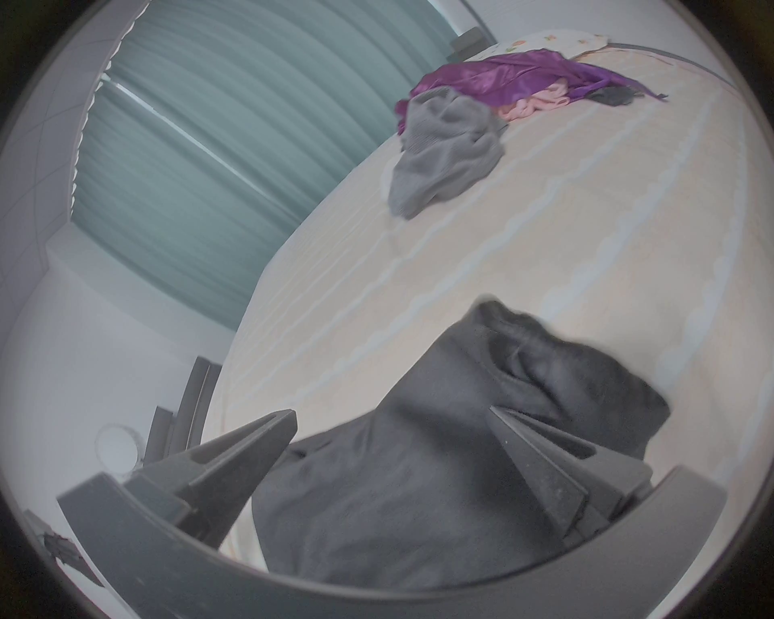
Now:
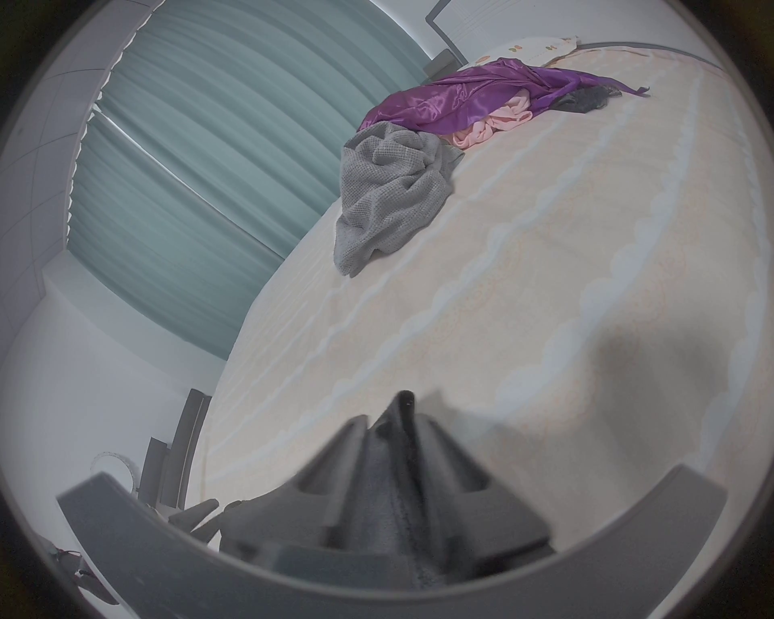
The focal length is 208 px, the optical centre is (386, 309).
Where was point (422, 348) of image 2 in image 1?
[503, 257]
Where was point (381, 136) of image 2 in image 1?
[444, 98]
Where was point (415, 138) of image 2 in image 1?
[473, 104]
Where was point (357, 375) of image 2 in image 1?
[438, 287]
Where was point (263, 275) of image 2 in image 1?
[276, 240]
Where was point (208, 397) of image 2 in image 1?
[216, 364]
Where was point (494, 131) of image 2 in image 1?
[534, 109]
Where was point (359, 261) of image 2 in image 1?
[418, 204]
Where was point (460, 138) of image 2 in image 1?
[505, 111]
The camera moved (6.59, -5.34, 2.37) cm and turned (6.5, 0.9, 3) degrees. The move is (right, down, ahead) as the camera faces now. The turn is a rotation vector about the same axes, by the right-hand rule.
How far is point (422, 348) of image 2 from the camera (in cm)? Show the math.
Match in image 1: (503, 257)
Lens distortion: too large to triangulate
Depth by eye ≈ 13.2 cm
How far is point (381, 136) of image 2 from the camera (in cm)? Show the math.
Match in image 1: (444, 98)
Lens distortion: too large to triangulate
Depth by eye ≈ 21.2 cm
